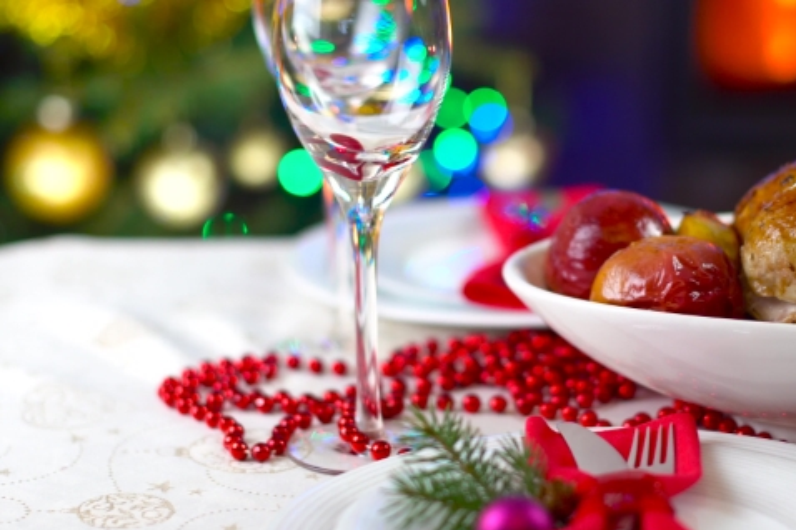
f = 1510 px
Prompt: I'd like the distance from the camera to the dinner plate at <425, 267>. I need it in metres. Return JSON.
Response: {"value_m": 1.074}

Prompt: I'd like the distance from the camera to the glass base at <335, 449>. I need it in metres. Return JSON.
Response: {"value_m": 0.697}

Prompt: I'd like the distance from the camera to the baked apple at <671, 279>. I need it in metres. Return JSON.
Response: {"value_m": 0.676}

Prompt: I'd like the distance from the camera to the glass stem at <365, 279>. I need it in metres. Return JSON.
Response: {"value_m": 0.682}

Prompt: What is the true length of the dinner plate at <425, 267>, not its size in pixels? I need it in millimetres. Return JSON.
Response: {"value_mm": 278}

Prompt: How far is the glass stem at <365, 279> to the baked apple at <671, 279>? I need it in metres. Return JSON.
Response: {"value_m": 0.137}

